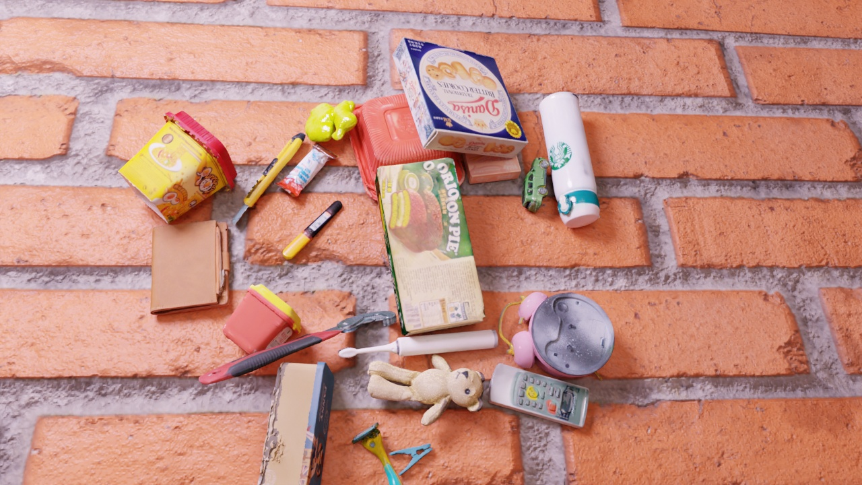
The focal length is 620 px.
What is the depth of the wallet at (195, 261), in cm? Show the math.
Edge pixels: (190, 223), (190, 309)
True span ≈ 12.2 cm
Span in pixels = 309 - 223 = 86 px
Distance from the camera = focal length * true span / span in pixels = 620 * 12.2 / 86 = 88.0 cm
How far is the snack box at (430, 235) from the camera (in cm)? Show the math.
Edge pixels: (414, 162), (444, 329)
True span ≈ 24.1 cm
Span in pixels = sqrt((444 - 414)^2 + (329 - 162)^2) = 170 px
Distance from the camera = focal length * true span / span in pixels = 620 * 24.1 / 170 = 87.9 cm
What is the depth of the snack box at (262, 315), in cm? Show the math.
Edge pixels: (247, 291), (299, 332)
True span ≈ 8.9 cm
Span in pixels = sqrt((299 - 247)^2 + (332 - 291)^2) = 66 px
Distance from the camera = focal length * true span / span in pixels = 620 * 8.9 / 66 = 83.6 cm
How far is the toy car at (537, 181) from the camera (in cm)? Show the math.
Edge pixels: (539, 157), (532, 212)
True span ≈ 8.8 cm
Span in pixels = sqrt((539 - 532)^2 + (212 - 157)^2) = 55 px
Distance from the camera = focal length * true span / span in pixels = 620 * 8.8 / 55 = 99.2 cm
